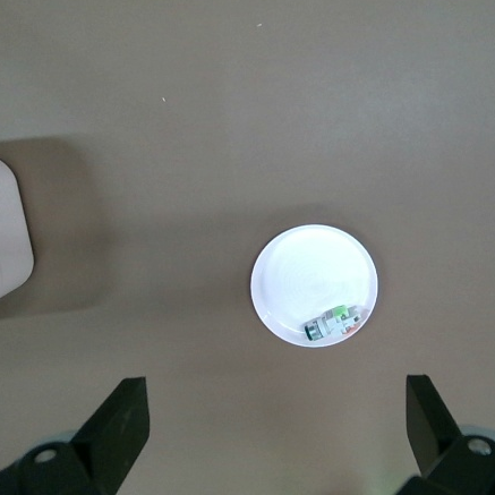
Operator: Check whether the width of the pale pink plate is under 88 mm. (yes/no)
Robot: No.
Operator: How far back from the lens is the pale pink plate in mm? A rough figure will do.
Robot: ~643 mm.
